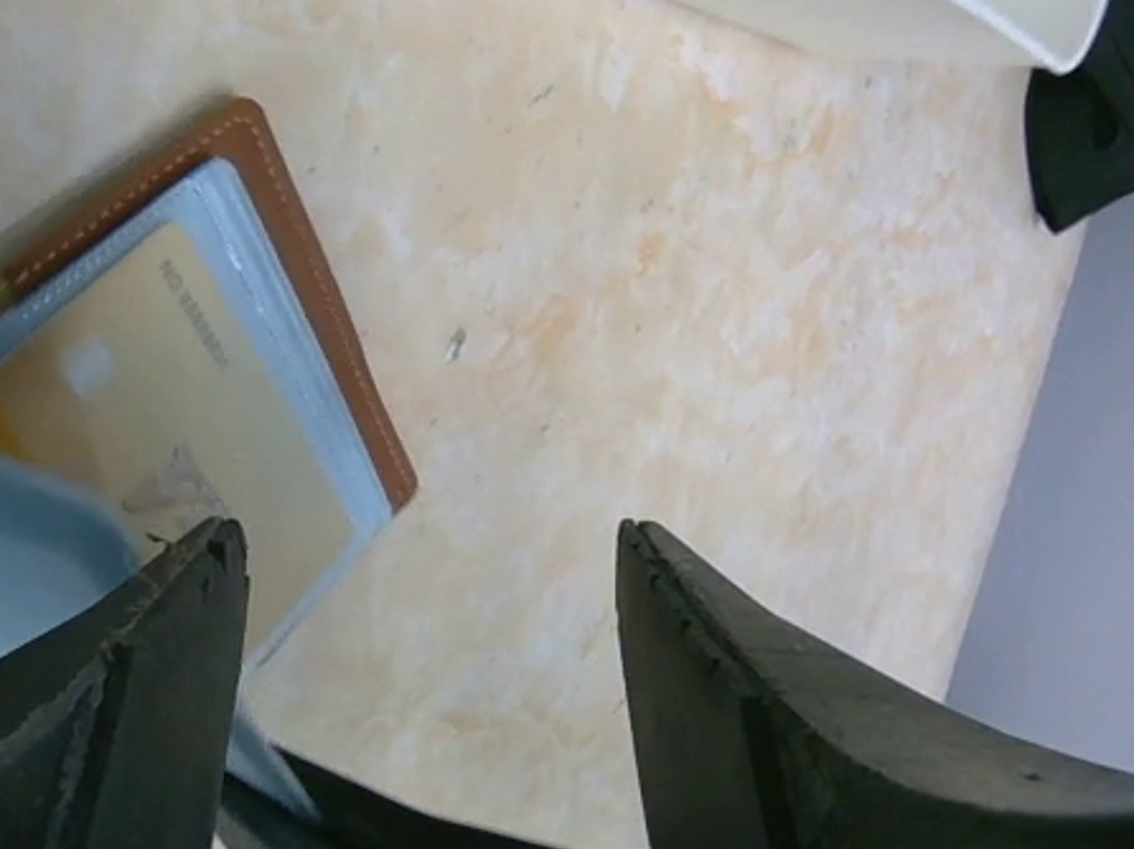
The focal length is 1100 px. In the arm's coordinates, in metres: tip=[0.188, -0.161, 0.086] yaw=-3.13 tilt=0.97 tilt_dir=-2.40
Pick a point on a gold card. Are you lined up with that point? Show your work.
Gold card: pixel (133, 400)
Going straight down, the gripper lands at: (121, 425)
Error right in the image ≈ 0.002 m
Error up in the image ≈ 0.004 m
Image right, in the arm's axes = (cos(yaw), sin(yaw)) = (cos(-3.13), sin(-3.13)) = (-1.000, -0.012)
Image up, in the arm's axes = (-sin(yaw), cos(yaw)) = (0.012, -1.000)
Move = error right · image right + error up · image up = 0.002 · (-1.000, -0.012) + 0.004 · (0.012, -1.000) = (-0.002, -0.004) m
Target = tip + move = (0.188, -0.161) + (-0.002, -0.004) = (0.186, -0.165) m
Length of the move = √((-0.002)² + (-0.004)²) = 0.004 m
Lined up (within 0.02 m)? 0.004 < 0.02, so yes
